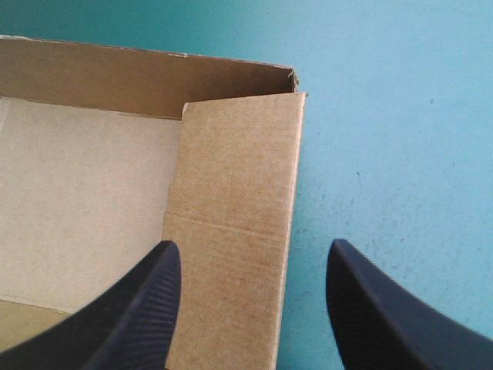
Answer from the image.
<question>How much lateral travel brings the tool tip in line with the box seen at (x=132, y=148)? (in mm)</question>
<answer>left by 105 mm</answer>
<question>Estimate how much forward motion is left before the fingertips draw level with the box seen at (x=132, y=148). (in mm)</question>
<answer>229 mm</answer>
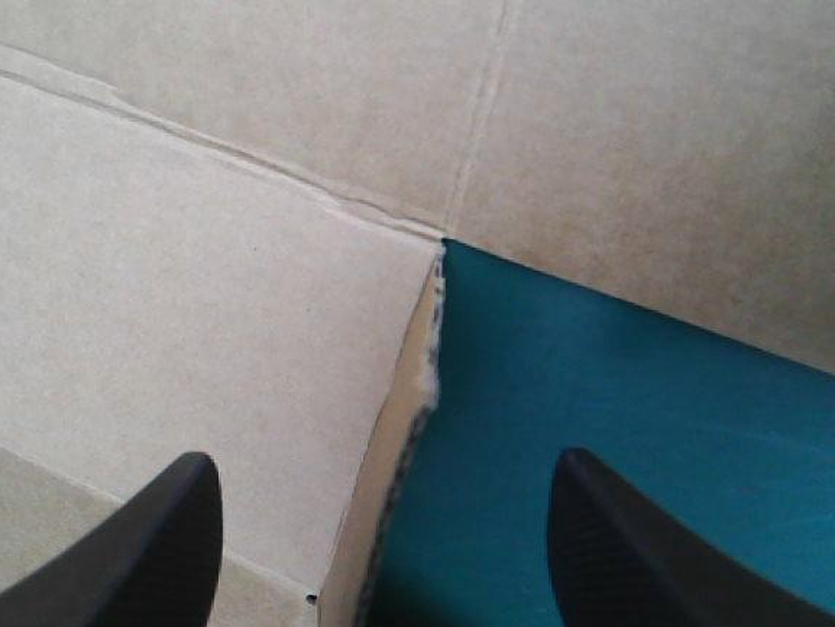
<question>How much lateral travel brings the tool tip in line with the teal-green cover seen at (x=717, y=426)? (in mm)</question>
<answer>right by 73 mm</answer>
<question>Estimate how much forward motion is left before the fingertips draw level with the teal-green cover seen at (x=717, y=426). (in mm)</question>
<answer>33 mm</answer>
